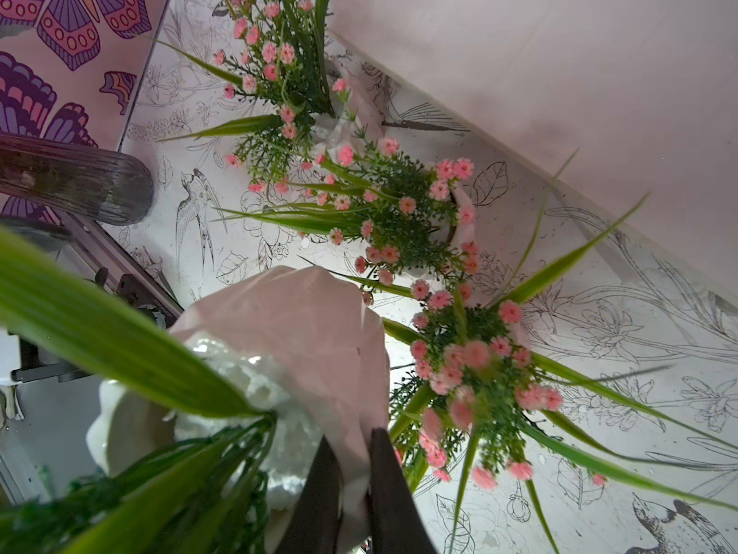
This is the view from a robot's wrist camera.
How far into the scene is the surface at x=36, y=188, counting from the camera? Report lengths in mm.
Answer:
The camera is 356 millimetres from the surface at x=36, y=188.
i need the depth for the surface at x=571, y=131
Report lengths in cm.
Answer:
The surface at x=571, y=131 sits about 22.5 centimetres away.
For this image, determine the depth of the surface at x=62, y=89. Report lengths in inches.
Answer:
The depth is 18.4 inches.
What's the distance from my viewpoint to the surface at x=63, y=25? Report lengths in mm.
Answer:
Close to 435 millimetres.
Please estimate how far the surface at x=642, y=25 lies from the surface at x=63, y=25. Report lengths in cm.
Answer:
70.4 centimetres
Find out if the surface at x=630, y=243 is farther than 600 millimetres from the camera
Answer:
no
